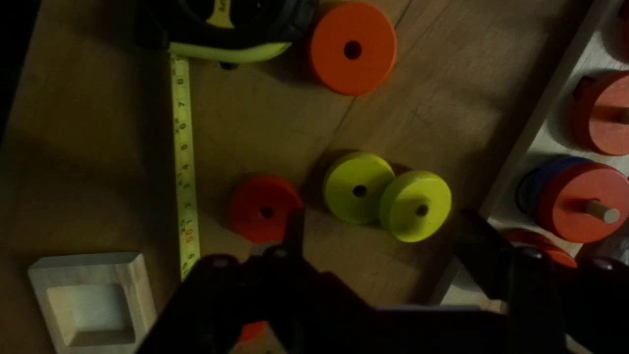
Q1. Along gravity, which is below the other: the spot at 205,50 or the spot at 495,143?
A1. the spot at 495,143

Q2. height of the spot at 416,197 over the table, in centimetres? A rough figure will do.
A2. about 2 cm

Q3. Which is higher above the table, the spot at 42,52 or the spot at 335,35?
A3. the spot at 335,35

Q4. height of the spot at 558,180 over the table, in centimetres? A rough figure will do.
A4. about 3 cm

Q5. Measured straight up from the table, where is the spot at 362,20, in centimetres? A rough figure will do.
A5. about 2 cm

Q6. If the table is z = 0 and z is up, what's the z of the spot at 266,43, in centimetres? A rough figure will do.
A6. about 3 cm

